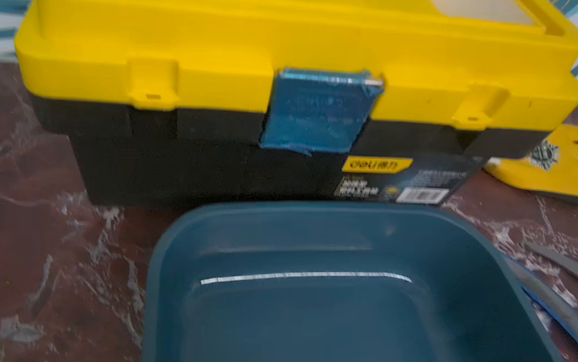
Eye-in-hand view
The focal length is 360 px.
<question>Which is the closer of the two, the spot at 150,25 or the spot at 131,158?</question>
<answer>The spot at 150,25.</answer>
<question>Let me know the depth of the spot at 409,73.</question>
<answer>23.9 cm.</answer>
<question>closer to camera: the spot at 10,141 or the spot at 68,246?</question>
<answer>The spot at 68,246.</answer>
